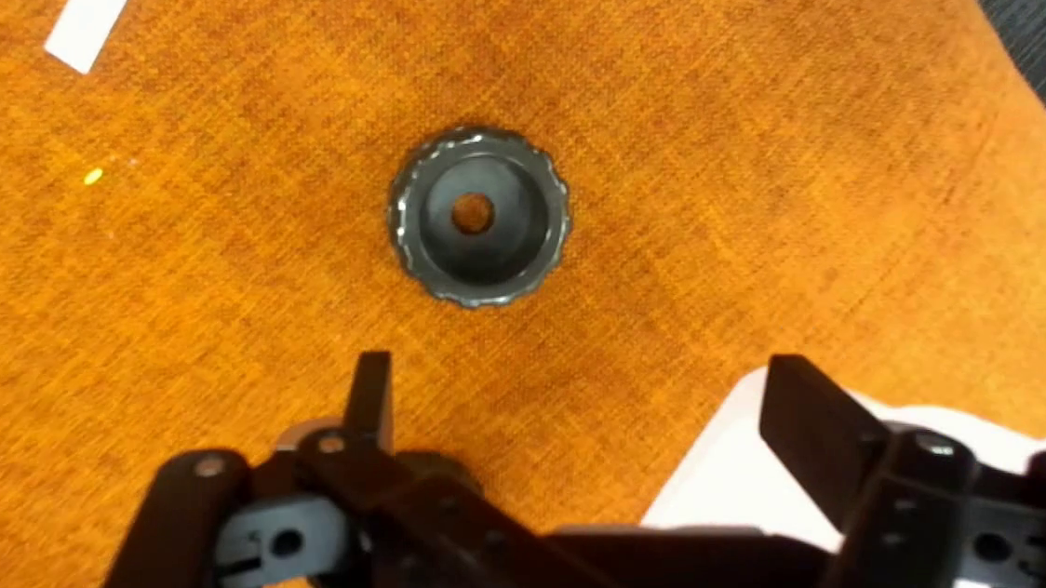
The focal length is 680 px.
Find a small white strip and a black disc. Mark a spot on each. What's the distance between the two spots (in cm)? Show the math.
Small white strip: pixel (91, 12), depth ≈ 21.1 cm
Black disc: pixel (409, 221), depth ≈ 23.2 cm
Difference in the image plane ≈ 11.5 cm
Depth difference = 23.2 - 21.1 = 2.1 cm
Distance = √(difference in the image plane² + depth difference²) = √(11.5² + 2.1²) = 11.7 cm
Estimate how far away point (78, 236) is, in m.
0.227
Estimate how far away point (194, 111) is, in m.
0.223
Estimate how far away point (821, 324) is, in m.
0.273
